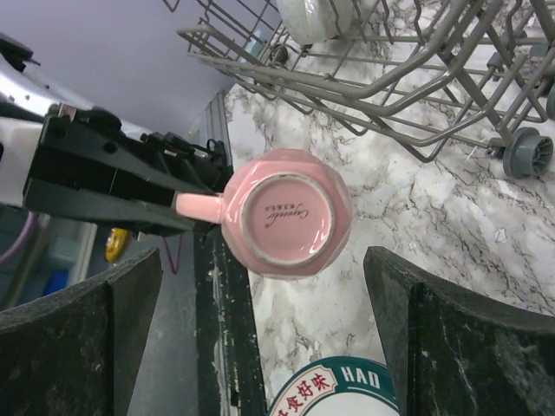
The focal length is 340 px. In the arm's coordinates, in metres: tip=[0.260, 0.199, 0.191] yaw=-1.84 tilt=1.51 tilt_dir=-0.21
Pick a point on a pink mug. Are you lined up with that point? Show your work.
Pink mug: pixel (284, 208)
Where the gripper would land if lowered vertically: (442, 325)
Offset right in the picture ≈ 0.003 m
Offset up in the picture ≈ 0.026 m
Picture right, in the arm's axes = (cos(yaw), sin(yaw)) = (cos(-1.84), sin(-1.84)) = (-0.266, -0.964)
Picture up, in the arm's axes = (-sin(yaw), cos(yaw)) = (0.964, -0.266)
Move = offset right × picture right + offset up × picture up = 0.003 × (-0.266, -0.964) + 0.026 × (0.964, -0.266) = (0.024, -0.010) m
New position = tip + move = (0.260, 0.199) + (0.024, -0.010) = (0.284, 0.189) m
Distance to move = √(0.024² + (-0.010)²) = 0.026 m
Lined up (within 0.02 m)? 0.026 ≥ 0.02, so no
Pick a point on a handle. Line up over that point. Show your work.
Handle: pixel (197, 207)
Where the gripper would land if lowered vertically: (442, 325)
Offset right in the picture ≈ -0.060 m
Offset up in the picture ≈ 0.053 m
Picture right, in the arm's axes = (cos(yaw), sin(yaw)) = (cos(-1.84), sin(-1.84)) = (-0.266, -0.964)
Picture up, in the arm's axes = (-sin(yaw), cos(yaw)) = (0.964, -0.266)
Move = offset right × picture right + offset up × picture up = -0.060 × (-0.266, -0.964) + 0.053 × (0.964, -0.266) = (0.067, 0.044) m
New position = tip + move = (0.260, 0.199) + (0.067, 0.044) = (0.327, 0.243) m
Distance to move = √(0.067² + 0.044²) = 0.080 m
Lined up before moving (within 0.02 m)? 0.080 ≥ 0.02, so no
